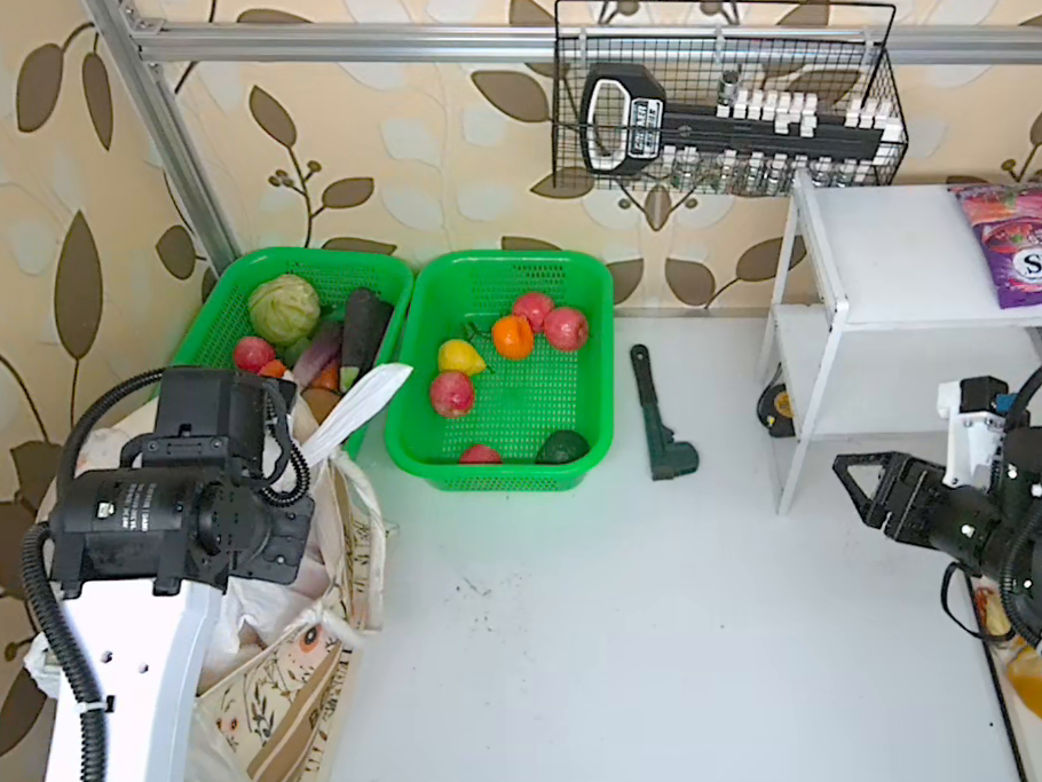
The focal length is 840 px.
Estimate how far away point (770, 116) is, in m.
0.84
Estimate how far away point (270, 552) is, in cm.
61.2
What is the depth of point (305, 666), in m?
0.71
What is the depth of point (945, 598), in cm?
66.4
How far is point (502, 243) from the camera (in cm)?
116.6
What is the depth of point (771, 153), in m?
0.88
